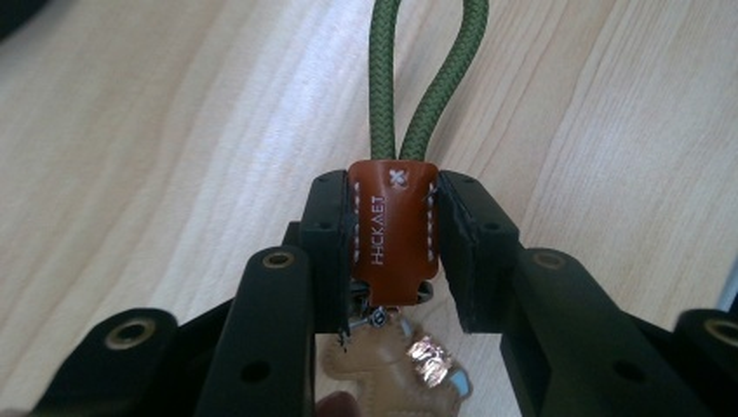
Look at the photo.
- pixel (199, 273)–the tan charm near (383, 369) distance: 7.7 cm.
- pixel (150, 148) distance from pixel (343, 318): 10.8 cm.
- pixel (343, 318) z-depth: 8.3 cm.
- point-to-point distance pixel (232, 138)–pixel (239, 179): 1.6 cm.
- the tan charm near (383, 369) depth estimate: 13.8 cm.
- pixel (232, 138) depth: 14.4 cm.
- pixel (613, 204) / pixel (500, 91) distance: 6.4 cm.
